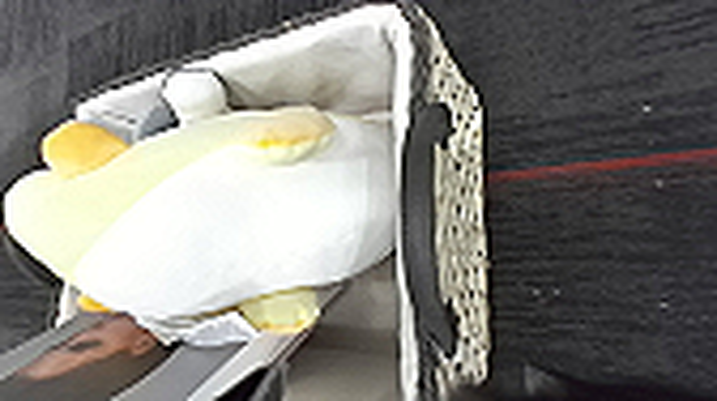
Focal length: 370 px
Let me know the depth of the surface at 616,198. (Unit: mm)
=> 307 millimeters
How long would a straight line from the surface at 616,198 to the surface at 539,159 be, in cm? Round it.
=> 7 centimeters
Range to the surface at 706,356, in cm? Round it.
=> 27 centimeters
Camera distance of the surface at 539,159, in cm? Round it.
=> 34 centimeters
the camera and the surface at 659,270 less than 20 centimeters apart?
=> no
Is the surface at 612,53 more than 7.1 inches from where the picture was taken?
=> yes
